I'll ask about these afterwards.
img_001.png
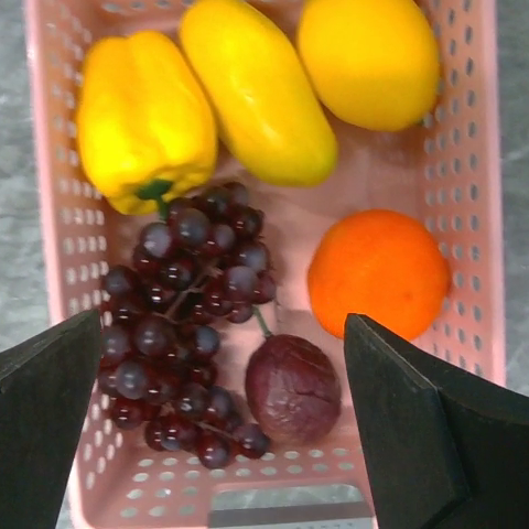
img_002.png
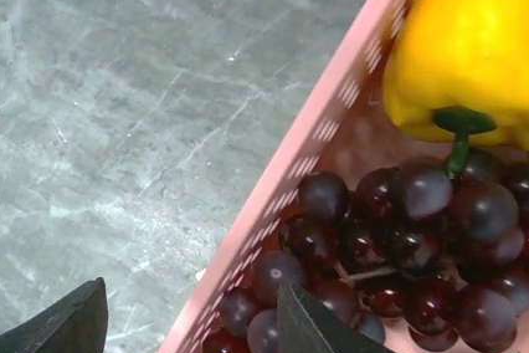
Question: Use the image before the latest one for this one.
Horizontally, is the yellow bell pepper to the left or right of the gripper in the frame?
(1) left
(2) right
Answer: 1

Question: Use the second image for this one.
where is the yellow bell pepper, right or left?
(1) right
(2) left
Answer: 1

